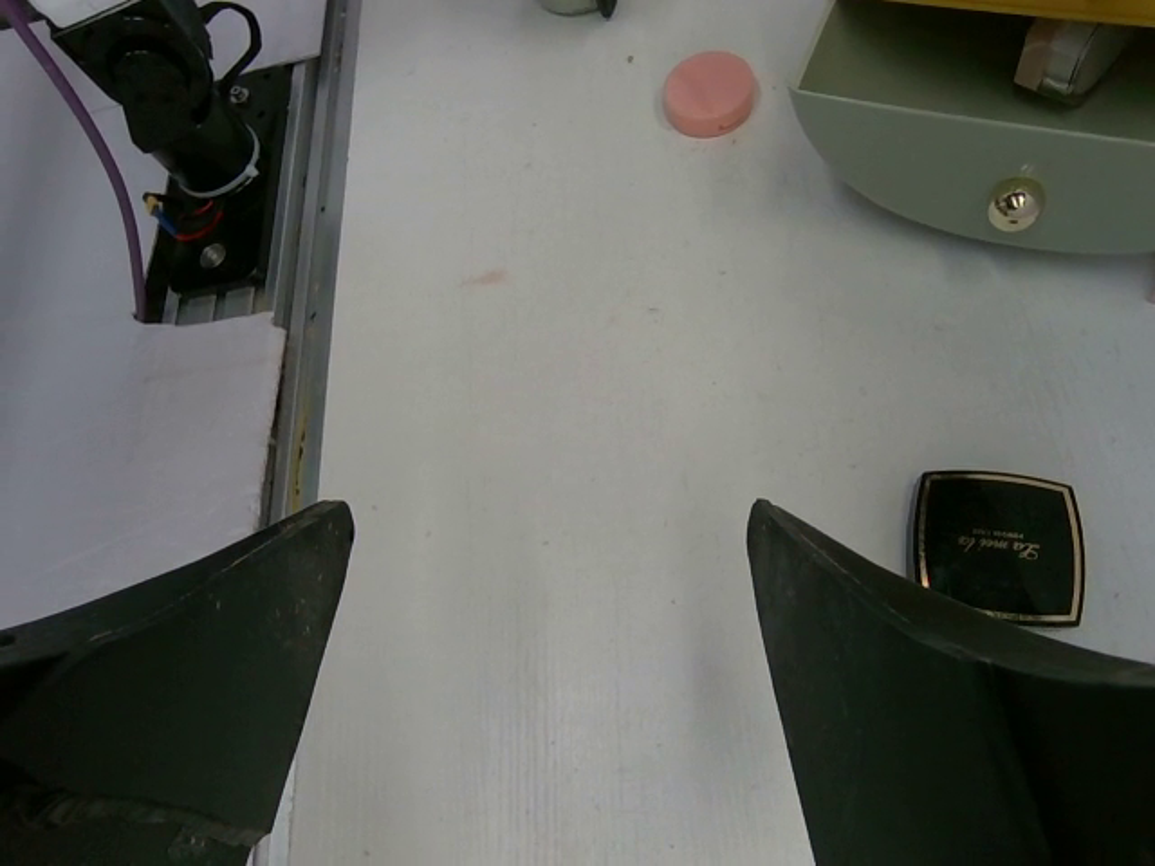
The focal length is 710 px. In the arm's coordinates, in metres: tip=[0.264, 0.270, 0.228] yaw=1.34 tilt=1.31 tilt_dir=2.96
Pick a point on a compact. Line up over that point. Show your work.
Compact: pixel (997, 547)
Going straight down, the gripper lands at: (645, 651)
Gap right in the picture ≈ 0.156 m
Gap up in the picture ≈ 0.037 m
Picture right, in the arm's axes = (cos(yaw), sin(yaw)) = (cos(1.34), sin(1.34)) = (0.229, 0.973)
Picture up, in the arm's axes = (-sin(yaw), cos(yaw)) = (-0.973, 0.229)
Move = gap right * picture right + gap up * picture up = 0.156 * (0.229, 0.973) + 0.037 * (-0.973, 0.229) = (0.000, 0.160) m
Goal = tip + move = (0.264, 0.270) + (0.000, 0.160) = (0.264, 0.430) m
Distance to move = sqrt(0.000^2 + 0.160^2) = 0.160 m
Already lined up (within 0.02 m)? 0.160 >= 0.02, so no
